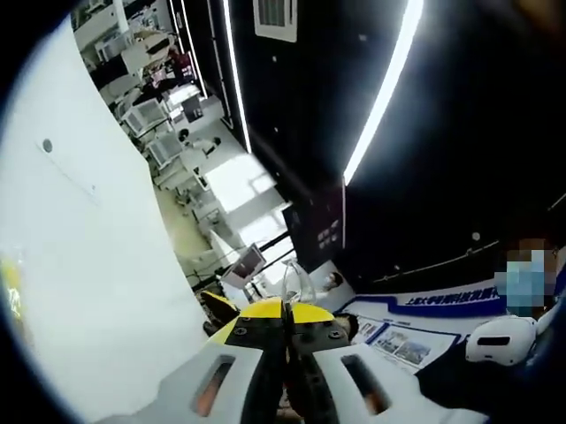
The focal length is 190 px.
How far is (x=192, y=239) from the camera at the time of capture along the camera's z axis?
3.638 meters

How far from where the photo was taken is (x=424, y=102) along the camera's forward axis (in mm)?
1196

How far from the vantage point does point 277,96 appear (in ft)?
10.302

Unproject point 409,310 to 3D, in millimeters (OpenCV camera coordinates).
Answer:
(1619, 1295, 1832)

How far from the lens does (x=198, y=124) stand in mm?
5516

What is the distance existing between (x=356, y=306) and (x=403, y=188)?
274.3 centimetres

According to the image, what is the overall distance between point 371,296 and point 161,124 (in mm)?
5536

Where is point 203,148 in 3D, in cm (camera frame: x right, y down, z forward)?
(-164.0, -126.6, 332.2)

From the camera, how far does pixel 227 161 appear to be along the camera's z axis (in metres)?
5.580

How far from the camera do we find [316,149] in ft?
10.589

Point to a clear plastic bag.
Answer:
(297,280)

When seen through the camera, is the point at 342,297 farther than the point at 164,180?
Yes

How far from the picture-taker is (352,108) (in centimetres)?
204.6

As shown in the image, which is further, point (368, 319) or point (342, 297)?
point (342, 297)

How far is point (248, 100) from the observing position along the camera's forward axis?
4.022 m

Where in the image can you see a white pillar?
(106, 265)

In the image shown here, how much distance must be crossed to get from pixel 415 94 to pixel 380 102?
18.34 inches

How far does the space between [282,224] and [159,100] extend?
4186 mm

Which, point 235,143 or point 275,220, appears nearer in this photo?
point 275,220
